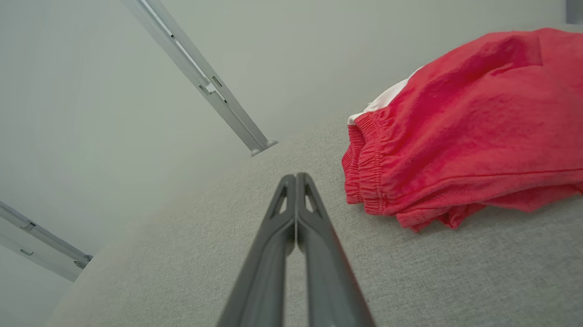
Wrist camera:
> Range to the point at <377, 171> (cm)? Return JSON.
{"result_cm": 19.3}
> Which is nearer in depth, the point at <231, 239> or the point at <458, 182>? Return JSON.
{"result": "point at <458, 182>"}
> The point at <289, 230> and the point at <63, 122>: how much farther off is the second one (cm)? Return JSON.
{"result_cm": 71.0}
